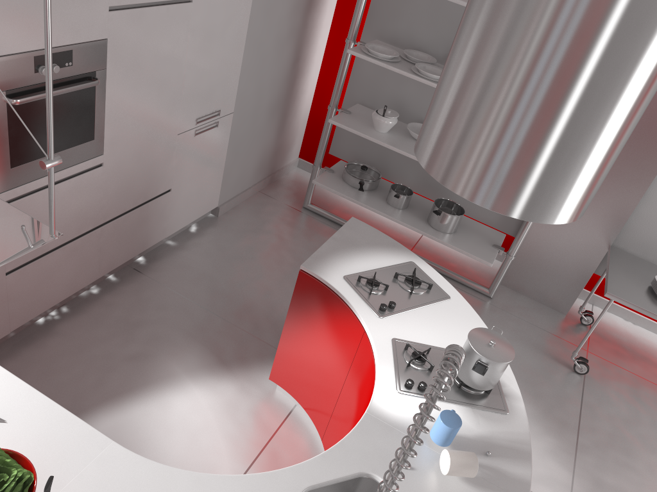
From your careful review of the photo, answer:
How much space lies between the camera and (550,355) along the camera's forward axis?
13.2 ft

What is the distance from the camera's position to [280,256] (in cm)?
416

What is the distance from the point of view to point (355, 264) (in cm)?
275

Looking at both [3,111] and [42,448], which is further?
[3,111]

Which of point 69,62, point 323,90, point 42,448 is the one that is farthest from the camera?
point 323,90

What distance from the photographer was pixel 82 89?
8.52 feet

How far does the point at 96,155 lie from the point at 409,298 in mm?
1717

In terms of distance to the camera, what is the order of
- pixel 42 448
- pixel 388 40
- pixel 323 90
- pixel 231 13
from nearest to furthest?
pixel 42 448
pixel 231 13
pixel 388 40
pixel 323 90

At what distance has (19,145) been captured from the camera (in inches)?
95.3

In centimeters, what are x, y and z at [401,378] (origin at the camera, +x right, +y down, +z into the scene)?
(28, 51, 219)

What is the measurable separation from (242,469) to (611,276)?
2.64 metres

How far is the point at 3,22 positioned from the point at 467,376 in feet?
7.18

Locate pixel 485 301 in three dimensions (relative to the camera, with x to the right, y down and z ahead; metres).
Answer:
(1.20, 0.43, 4.36)

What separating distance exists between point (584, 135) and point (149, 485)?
1598 millimetres

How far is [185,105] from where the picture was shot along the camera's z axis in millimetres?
3373

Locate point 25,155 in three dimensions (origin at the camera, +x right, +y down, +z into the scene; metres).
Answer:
(-1.32, -0.39, 2.48)

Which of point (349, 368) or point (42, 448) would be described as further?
point (349, 368)

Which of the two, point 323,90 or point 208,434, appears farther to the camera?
point 323,90

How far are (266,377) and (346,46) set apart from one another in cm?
237

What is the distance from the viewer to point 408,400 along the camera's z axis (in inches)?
83.2

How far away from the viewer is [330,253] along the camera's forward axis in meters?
2.78

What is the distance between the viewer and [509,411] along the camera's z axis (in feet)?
7.20

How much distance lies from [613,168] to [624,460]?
1.89 meters
